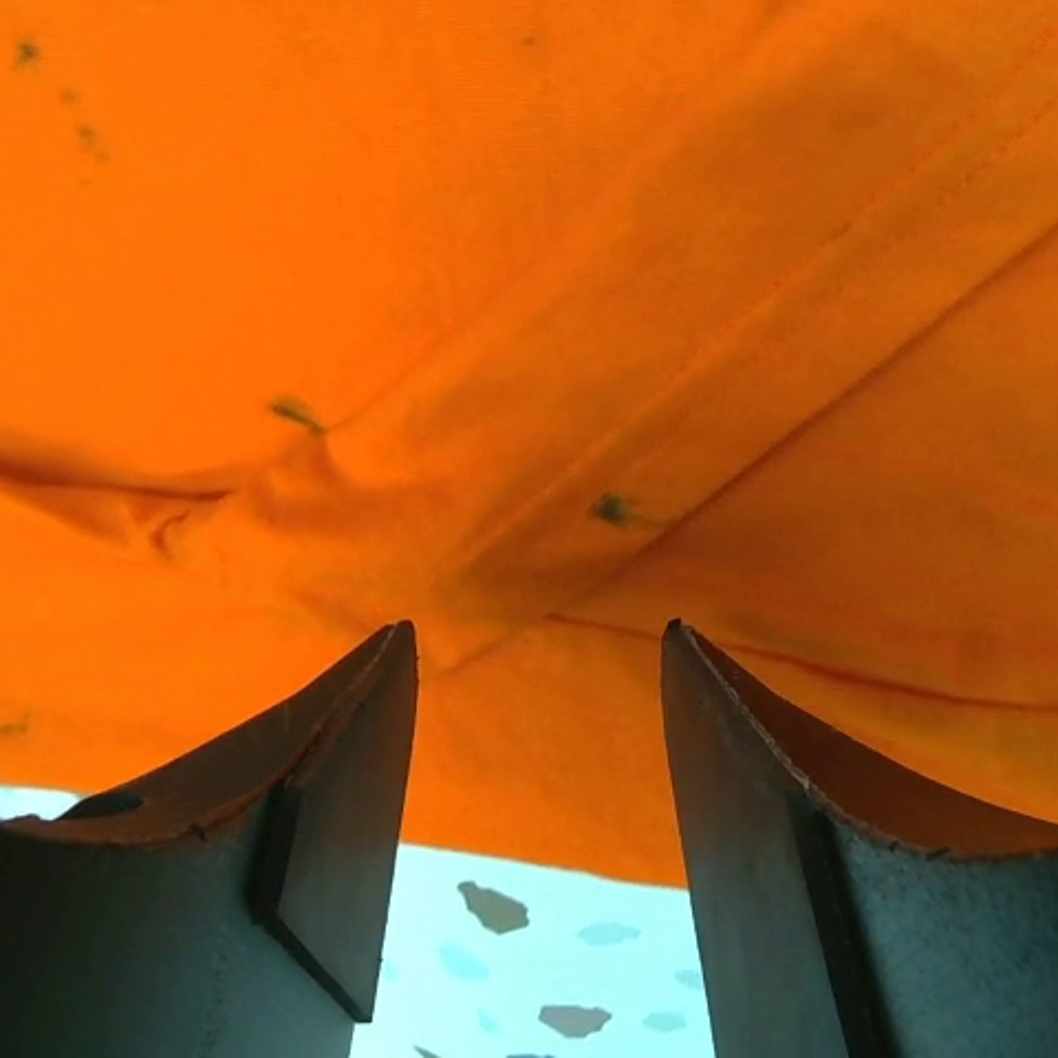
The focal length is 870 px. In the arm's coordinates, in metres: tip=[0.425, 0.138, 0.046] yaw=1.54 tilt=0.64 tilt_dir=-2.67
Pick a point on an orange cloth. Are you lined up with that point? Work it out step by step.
Orange cloth: pixel (258, 329)
Where the gripper would land, going straight down: (584, 591)
Offset right in the picture ≈ -0.070 m
Offset up in the picture ≈ 0.050 m
Picture right, in the arm's axes = (cos(yaw), sin(yaw)) = (cos(1.54), sin(1.54)) = (0.031, 1.000)
Picture up, in the arm's axes = (-sin(yaw), cos(yaw)) = (-1.000, 0.031)
Move = offset right × picture right + offset up × picture up = -0.070 × (0.031, 1.000) + 0.050 × (-1.000, 0.031) = (-0.052, -0.068) m
Goal = tip + move = (0.425, 0.138) + (-0.052, -0.068) = (0.373, 0.070) m
Length of the move = √((-0.052)² + (-0.068)²) = 0.086 m
Lined up (within 0.02 m)? 0.086 ≥ 0.02, so no
